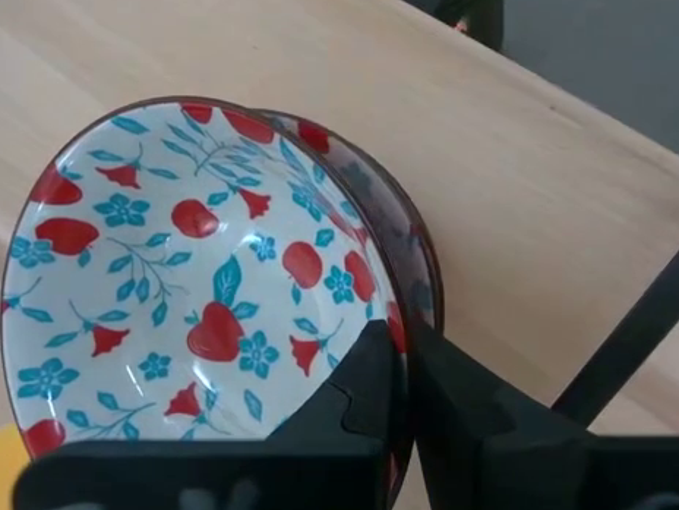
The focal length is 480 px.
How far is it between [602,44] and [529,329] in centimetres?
108.7

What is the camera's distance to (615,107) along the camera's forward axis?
3.300ft

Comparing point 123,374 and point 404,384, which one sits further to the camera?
point 123,374

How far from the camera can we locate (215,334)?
0.159 meters

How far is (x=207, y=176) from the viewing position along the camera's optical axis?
141 mm

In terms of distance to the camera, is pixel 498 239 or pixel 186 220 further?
pixel 498 239

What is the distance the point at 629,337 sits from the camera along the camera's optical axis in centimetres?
14.0

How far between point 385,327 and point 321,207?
45 millimetres

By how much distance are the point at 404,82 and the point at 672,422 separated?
10.64 inches

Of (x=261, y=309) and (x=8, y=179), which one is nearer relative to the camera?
(x=261, y=309)

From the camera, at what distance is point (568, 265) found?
175 mm

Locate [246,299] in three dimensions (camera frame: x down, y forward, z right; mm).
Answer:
(15, 157, -30)

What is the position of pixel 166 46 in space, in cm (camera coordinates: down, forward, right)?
(-10.2, 23.4, -8.5)

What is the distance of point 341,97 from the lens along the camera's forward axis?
20.5 cm

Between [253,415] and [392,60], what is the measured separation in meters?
0.148

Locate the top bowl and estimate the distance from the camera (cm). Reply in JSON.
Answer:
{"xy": [177, 285], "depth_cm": 15.8}

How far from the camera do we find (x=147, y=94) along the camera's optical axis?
238mm

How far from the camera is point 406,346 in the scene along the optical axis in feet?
0.307
